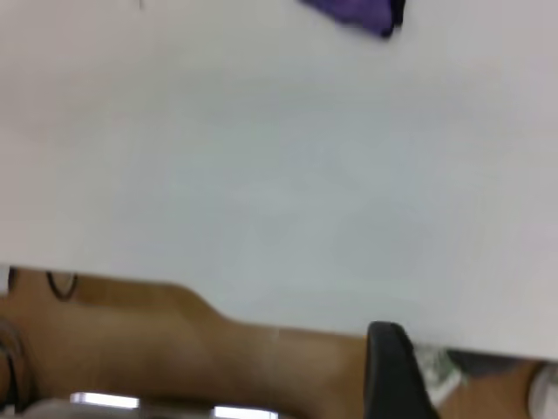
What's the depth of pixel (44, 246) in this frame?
I'd estimate 18.0 in.
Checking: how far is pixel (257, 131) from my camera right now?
I'd estimate 18.1 in.
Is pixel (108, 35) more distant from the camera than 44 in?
no
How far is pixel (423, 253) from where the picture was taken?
Estimated at 17.0 in.
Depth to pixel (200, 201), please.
I'd say 17.9 in.
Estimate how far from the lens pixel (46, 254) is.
18.0 in.
